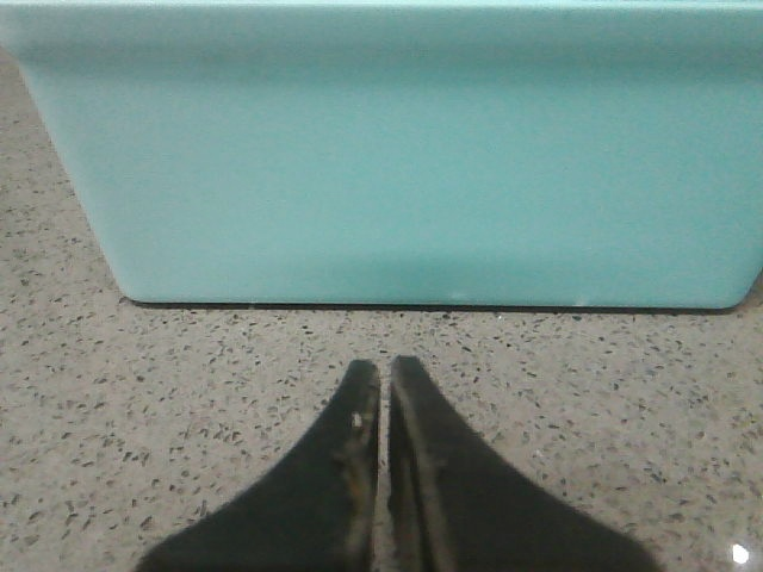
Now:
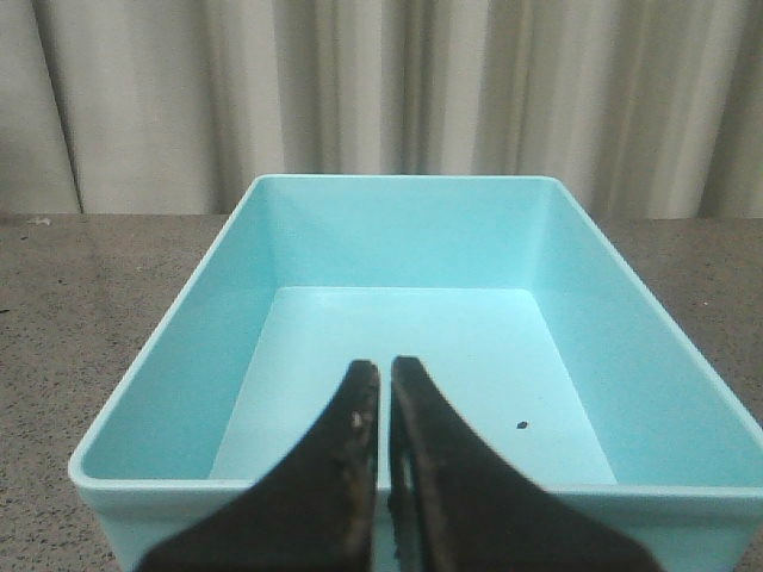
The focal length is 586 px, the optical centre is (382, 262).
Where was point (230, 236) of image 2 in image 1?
out of view
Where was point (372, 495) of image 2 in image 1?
on the gripper
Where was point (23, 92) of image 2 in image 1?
out of view
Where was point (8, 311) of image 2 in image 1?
out of view
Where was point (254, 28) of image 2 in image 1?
out of view
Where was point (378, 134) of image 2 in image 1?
out of view
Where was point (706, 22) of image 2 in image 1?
out of view
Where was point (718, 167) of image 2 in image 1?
out of view
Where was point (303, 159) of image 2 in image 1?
out of view
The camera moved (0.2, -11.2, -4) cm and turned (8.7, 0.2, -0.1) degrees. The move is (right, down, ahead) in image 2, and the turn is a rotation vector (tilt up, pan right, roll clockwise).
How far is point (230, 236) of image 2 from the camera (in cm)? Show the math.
In image 1: out of view, so can't triangulate
Depth ≈ 37.5 cm
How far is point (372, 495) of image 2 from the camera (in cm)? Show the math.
In image 1: it moves with the camera, so can't triangulate
Depth ≈ 6.7 cm
